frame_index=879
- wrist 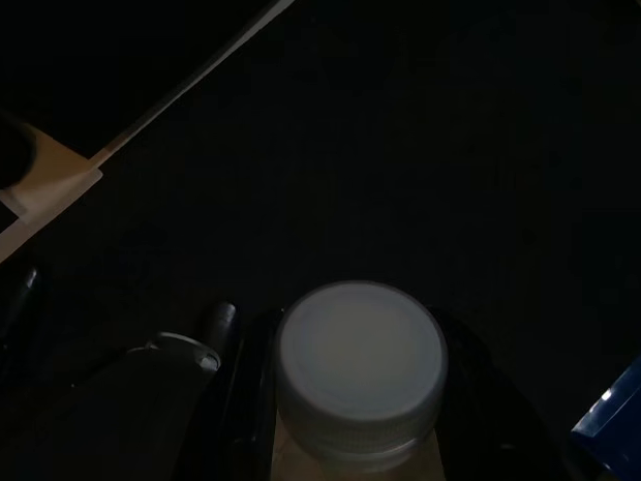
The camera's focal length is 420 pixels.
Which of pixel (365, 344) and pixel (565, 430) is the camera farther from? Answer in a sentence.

Of pixel (365, 344) and pixel (565, 430), the camera is farther from pixel (565, 430).

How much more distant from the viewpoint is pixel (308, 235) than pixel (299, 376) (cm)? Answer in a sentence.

The depth gap between pixel (299, 376) and the farther pixel (308, 235) is 49.4cm.

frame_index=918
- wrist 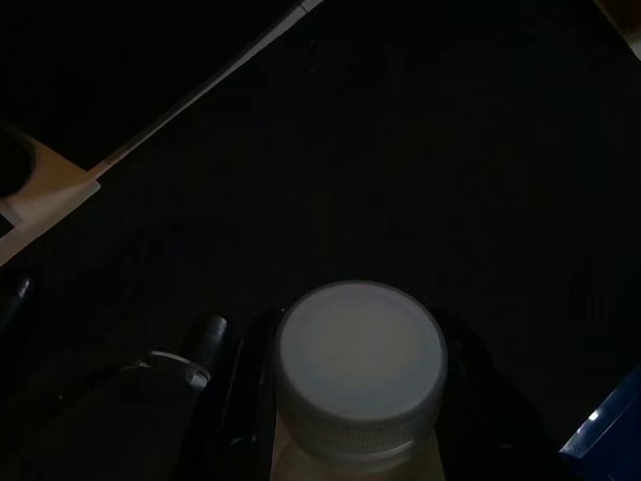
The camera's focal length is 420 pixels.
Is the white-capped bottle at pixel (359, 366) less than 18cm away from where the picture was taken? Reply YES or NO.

YES

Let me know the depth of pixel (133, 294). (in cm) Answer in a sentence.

The camera is separated from pixel (133, 294) by 55.9cm.

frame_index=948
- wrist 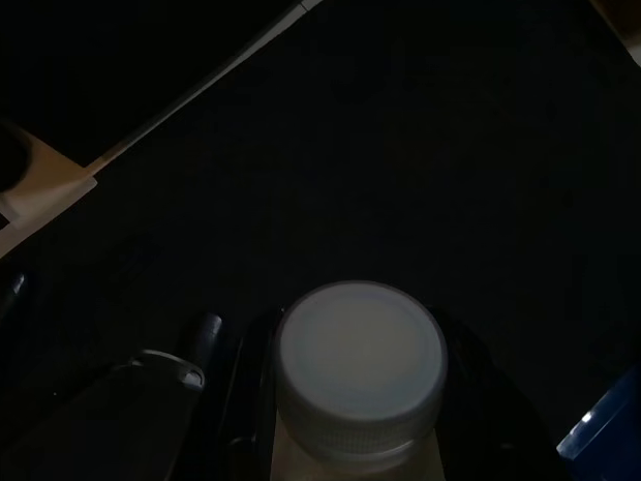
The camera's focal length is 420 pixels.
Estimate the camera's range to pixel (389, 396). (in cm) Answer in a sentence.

Pixel (389, 396) lies at roughly 7.1cm from the camera.

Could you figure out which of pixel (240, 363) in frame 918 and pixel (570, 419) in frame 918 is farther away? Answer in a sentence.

Measured from the camera, the farther of pixel (240, 363) in frame 918 and pixel (570, 419) in frame 918 is pixel (570, 419) in frame 918.

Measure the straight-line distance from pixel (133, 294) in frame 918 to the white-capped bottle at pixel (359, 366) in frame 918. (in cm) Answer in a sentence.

As the crow flies, pixel (133, 294) in frame 918 to the white-capped bottle at pixel (359, 366) in frame 918 is 54.7cm.

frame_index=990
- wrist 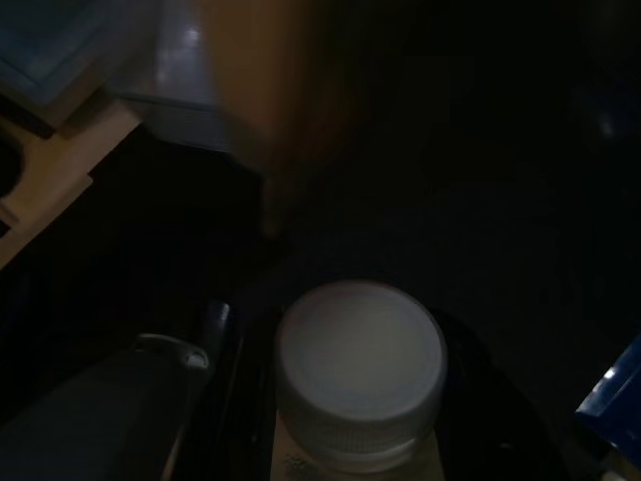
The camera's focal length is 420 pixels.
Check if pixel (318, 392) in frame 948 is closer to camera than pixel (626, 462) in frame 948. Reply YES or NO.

YES

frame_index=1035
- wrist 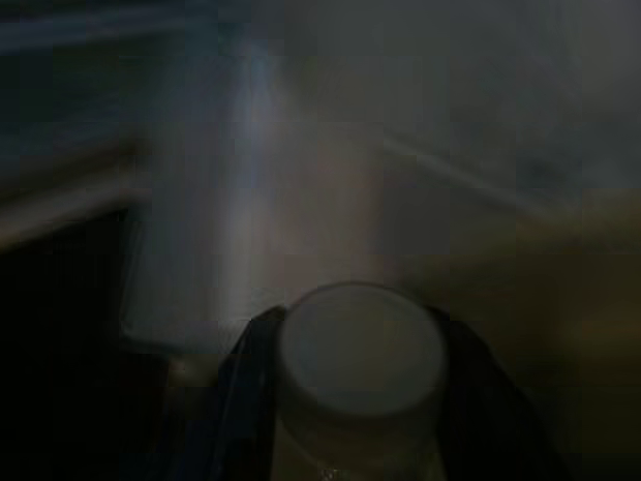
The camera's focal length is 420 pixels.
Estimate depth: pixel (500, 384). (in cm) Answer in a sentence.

Pixel (500, 384) is at a depth of 7.5cm.

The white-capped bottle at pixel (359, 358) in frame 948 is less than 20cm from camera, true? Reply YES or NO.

YES

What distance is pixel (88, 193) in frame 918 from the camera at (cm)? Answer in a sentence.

The distance from the camera to pixel (88, 193) in frame 918 is 56.4cm.

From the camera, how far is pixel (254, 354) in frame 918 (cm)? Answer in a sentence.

Along the camera's viewing axis, pixel (254, 354) in frame 918 is 8.3cm out.

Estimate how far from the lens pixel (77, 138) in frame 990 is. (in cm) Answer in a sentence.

The z-distance from the camera to pixel (77, 138) in frame 990 is 50.1cm.

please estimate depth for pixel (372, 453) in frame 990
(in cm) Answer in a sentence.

The range from the camera to pixel (372, 453) in frame 990 is 7.2cm.

